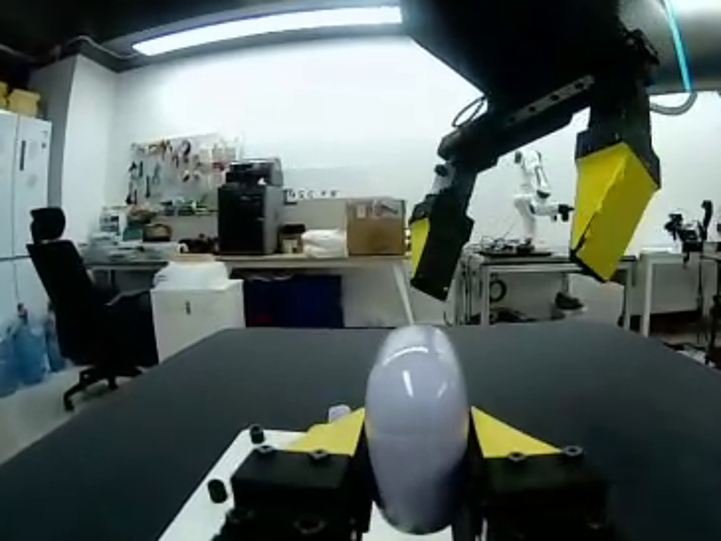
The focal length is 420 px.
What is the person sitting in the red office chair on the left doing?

The chair is black and empty.

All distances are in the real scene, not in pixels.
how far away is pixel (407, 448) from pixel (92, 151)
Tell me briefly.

Roughly 4.06 metres in a straight line.

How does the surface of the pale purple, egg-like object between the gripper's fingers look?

It looks smooth and glossy, with bright reflections of light.

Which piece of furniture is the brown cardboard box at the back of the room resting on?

Table

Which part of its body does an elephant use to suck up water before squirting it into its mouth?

An elephant uses its trunk to suck up water.

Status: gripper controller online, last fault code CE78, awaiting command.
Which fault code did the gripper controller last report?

The last fault code reported was CE78.

